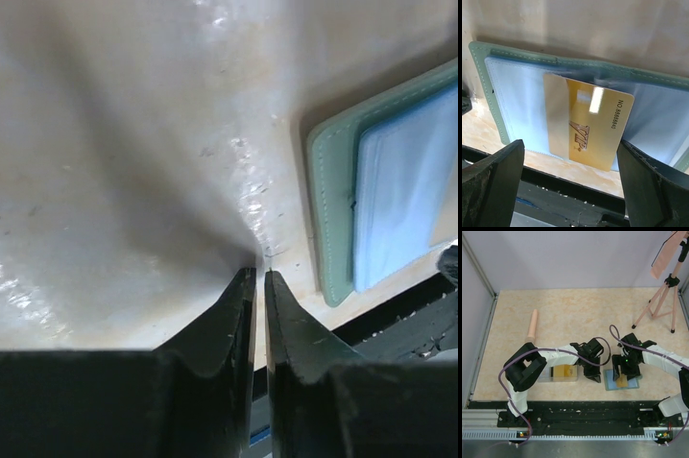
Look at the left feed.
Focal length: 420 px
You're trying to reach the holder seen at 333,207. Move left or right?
right
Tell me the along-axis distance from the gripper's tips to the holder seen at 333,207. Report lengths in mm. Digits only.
9
